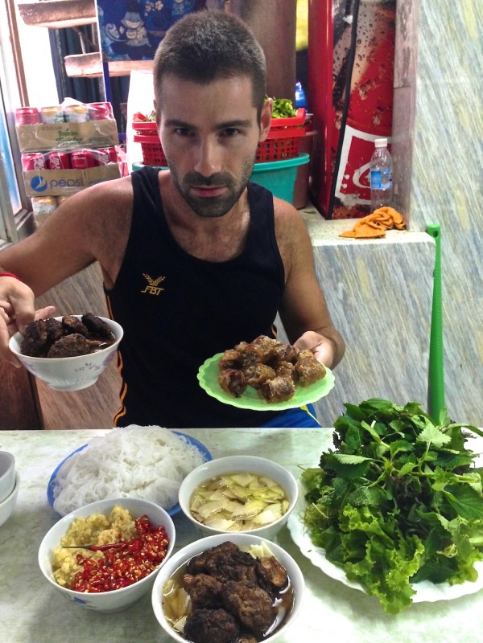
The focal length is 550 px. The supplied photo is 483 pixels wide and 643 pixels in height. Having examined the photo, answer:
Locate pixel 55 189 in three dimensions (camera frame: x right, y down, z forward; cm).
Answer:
(-94, -67, 280)

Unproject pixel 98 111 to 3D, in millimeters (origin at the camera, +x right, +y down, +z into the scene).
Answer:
(-729, -1074, 2830)

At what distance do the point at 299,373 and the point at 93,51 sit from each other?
11.9ft

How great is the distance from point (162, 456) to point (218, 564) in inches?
17.2

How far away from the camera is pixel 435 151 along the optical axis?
8.96ft

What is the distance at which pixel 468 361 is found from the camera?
305cm

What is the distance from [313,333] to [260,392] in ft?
1.50

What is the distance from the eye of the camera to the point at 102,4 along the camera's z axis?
2967 mm

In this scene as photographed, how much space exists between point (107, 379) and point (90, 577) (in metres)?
1.98

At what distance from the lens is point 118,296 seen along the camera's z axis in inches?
79.4

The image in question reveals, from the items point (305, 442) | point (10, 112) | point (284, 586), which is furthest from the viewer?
point (10, 112)

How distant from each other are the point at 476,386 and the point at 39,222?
2512 mm

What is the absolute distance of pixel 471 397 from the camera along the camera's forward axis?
311cm

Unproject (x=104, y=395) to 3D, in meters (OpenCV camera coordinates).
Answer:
(-0.73, 0.39, 2.96)

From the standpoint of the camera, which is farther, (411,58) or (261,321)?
(411,58)

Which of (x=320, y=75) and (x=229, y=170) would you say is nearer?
(x=229, y=170)

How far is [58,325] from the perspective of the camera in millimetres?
1415

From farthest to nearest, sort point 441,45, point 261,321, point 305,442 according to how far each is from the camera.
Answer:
point 441,45 > point 261,321 > point 305,442

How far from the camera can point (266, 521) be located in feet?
3.76

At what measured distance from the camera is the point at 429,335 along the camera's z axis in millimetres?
2881

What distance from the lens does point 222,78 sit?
1646mm

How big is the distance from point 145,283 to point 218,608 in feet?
4.13

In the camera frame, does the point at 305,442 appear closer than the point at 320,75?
Yes
